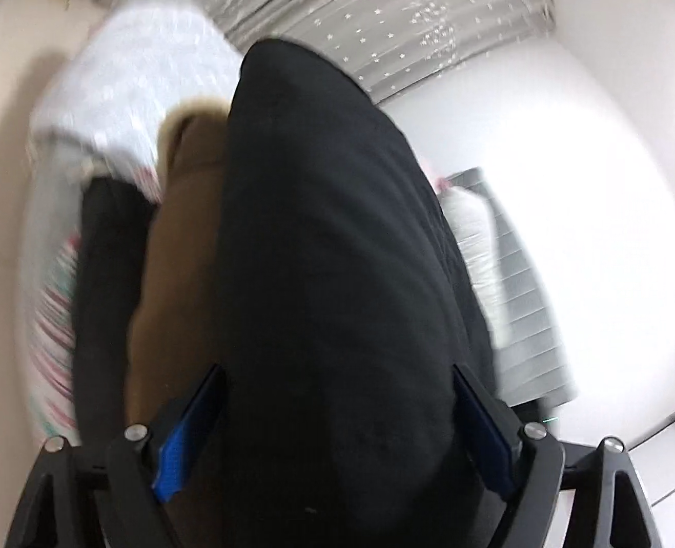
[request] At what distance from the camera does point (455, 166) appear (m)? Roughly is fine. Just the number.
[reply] 2.1
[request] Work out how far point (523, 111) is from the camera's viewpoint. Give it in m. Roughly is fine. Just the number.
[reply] 1.9
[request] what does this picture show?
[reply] a gripper with blue-padded fingers in front of a bunch of soft fabric items, in a room with a white wall and a silvery curtain.
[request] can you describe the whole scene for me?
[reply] a large black padded item fills the middle of the view, with a brown one and some other soft fabric things to its left. behind them are a shiny grey curtain with a small pattern and a plain white wall. dark gripper fingers with blue pads reach in from the bottom on both sides.
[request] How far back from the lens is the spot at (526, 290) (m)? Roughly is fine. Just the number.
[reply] 1.7
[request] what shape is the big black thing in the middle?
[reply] it's a tall, puffy shape with a rounded top.
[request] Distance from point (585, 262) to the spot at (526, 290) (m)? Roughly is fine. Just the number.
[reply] 0.6
